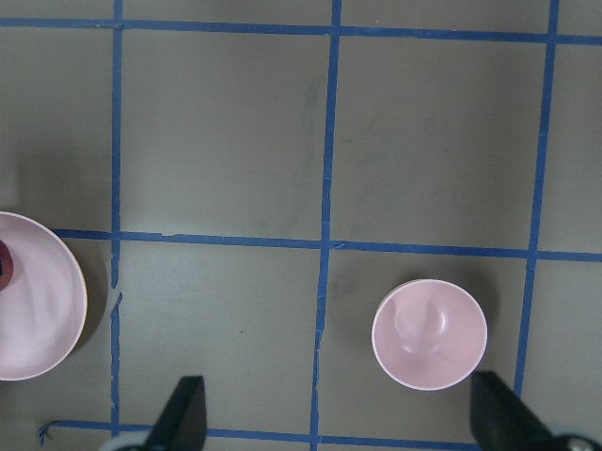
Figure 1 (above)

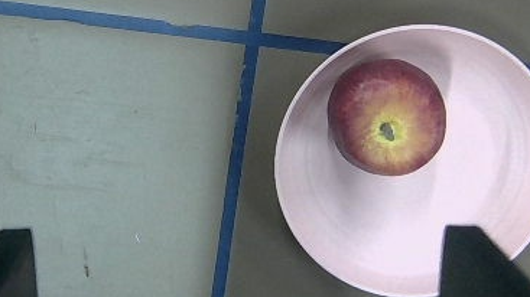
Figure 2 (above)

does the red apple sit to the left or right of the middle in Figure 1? Left.
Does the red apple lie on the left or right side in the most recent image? Right.
